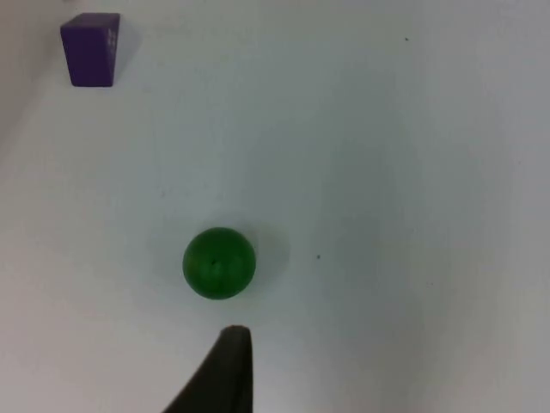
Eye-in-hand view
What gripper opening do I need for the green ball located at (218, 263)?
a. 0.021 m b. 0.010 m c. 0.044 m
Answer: c
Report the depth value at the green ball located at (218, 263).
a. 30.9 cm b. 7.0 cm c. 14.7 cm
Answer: a
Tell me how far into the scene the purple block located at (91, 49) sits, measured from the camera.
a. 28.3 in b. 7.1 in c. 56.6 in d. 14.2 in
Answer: d
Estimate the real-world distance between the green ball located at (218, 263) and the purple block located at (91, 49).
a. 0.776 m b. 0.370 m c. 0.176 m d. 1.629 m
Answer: c
